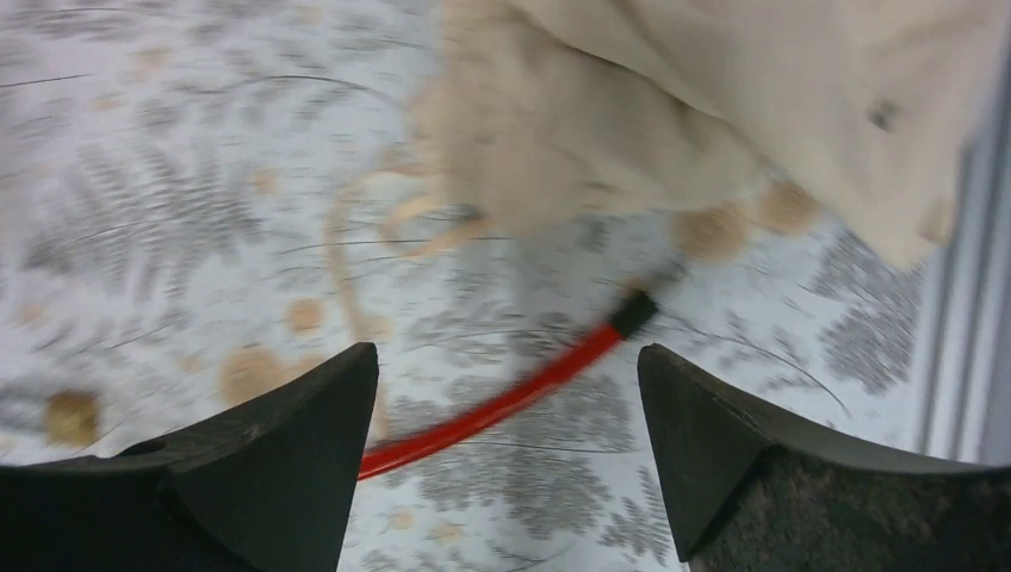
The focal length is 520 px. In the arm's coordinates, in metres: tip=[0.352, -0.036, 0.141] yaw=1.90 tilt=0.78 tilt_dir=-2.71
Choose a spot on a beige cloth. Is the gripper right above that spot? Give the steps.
Beige cloth: at (615, 106)
Where the gripper would land: (536, 300)
Gap right in the picture ≈ 0.036 m
Gap up in the picture ≈ 0.088 m
Picture right, in the arm's axes = (cos(yaw), sin(yaw)) = (cos(1.90), sin(1.90)) = (-0.323, 0.946)
Picture up, in the arm's axes = (-sin(yaw), cos(yaw)) = (-0.946, -0.323)
Move = gap right × picture right + gap up × picture up = 0.036 × (-0.323, 0.946) + 0.088 × (-0.946, -0.323) = (-0.095, 0.006) m
New position = tip + move = (0.352, -0.036) + (-0.095, 0.006) = (0.257, -0.030) m
Distance to move = √((-0.095)² + 0.006²) = 0.095 m
Lined up (within 0.02 m)? 0.095 ≥ 0.02, so no
